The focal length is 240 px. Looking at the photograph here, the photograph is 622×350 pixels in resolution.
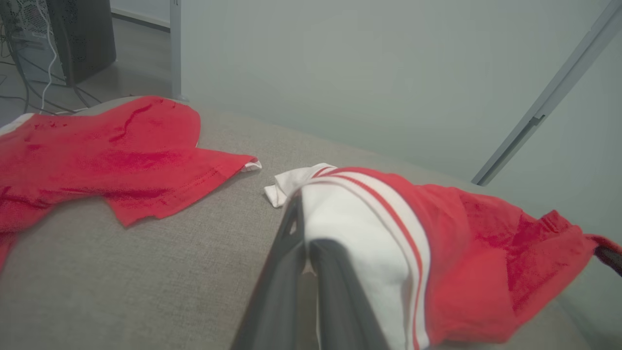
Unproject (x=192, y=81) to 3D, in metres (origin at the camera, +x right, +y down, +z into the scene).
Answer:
(-0.331, -0.292, 0.657)

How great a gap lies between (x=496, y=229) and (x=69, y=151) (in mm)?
428

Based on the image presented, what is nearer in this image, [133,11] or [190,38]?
[190,38]

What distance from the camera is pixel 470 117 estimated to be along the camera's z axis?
2.165ft

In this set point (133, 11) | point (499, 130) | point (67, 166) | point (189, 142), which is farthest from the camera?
point (133, 11)

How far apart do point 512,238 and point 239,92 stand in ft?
2.195

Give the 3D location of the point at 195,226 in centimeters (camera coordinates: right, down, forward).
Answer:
(-9.7, 3.4, 19.9)

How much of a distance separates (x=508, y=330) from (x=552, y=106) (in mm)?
754

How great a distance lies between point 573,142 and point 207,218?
100.5 cm

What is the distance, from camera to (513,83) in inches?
23.56

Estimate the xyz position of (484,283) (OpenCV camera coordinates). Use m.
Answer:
(0.155, 0.087, 0.208)

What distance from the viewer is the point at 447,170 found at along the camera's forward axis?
0.758 meters

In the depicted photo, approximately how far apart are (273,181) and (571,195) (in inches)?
42.35

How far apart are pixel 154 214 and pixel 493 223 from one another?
0.326 m

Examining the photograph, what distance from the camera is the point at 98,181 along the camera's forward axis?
187 millimetres

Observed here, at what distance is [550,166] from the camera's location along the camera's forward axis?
28.63 inches

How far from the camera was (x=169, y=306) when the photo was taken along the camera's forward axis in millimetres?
151

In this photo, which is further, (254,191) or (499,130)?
(499,130)

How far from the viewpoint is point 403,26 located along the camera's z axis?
54.8 centimetres

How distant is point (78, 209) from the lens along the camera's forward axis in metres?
0.183

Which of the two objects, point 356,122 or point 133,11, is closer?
point 356,122

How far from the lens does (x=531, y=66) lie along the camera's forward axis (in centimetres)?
57.3

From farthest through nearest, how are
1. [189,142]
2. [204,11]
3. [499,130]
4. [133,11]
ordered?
[133,11], [499,130], [204,11], [189,142]
